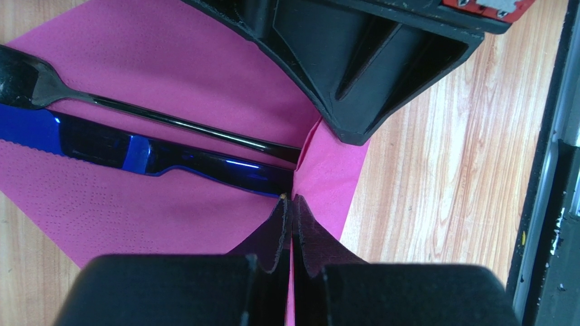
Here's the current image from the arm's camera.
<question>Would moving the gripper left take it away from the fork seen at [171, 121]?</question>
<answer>no</answer>
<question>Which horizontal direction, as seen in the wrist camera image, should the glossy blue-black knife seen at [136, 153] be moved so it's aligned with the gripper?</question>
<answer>right</answer>
